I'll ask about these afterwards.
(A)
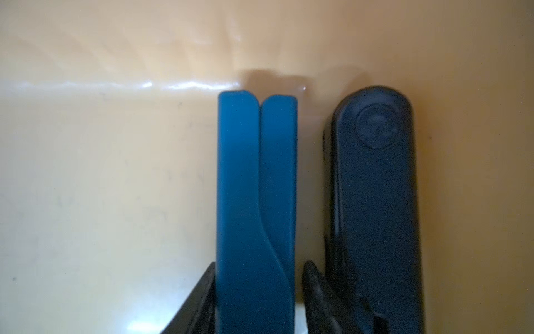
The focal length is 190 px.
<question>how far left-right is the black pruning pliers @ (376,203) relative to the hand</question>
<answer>right 4.2 cm</answer>
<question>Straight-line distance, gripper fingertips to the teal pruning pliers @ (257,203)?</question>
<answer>4.5 cm</answer>
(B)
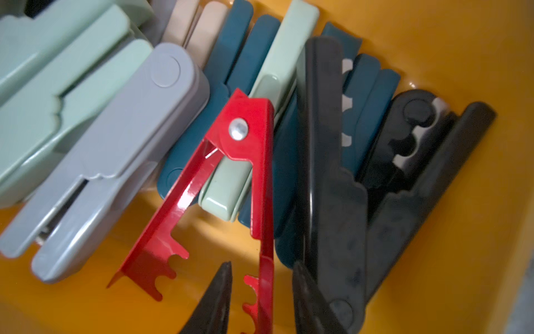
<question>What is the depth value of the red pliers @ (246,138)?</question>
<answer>8.9 cm</answer>
